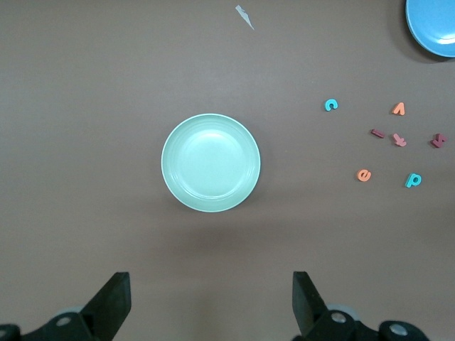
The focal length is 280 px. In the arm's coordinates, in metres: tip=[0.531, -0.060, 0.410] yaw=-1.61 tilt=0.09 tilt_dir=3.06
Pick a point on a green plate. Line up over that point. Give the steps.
Green plate: at (210, 158)
Where the gripper would land: (225, 169)
Gap right in the picture: about -0.029 m
Gap up in the picture: about 0.024 m
Picture right, in the arm's axes = (cos(yaw), sin(yaw)) = (cos(-1.61), sin(-1.61)) = (-0.039, -0.999)
Picture up, in the arm's axes = (-sin(yaw), cos(yaw)) = (0.999, -0.039)
Move = gap right * picture right + gap up * picture up = -0.029 * (-0.039, -0.999) + 0.024 * (0.999, -0.039) = (0.025, 0.028) m
Goal = tip + move = (0.531, -0.060) + (0.025, 0.028) = (0.556, -0.032) m
Distance to move = sqrt(0.025^2 + 0.028^2) = 0.038 m
Lined up to begin with (within 0.02 m)? 0.038 >= 0.02, so no
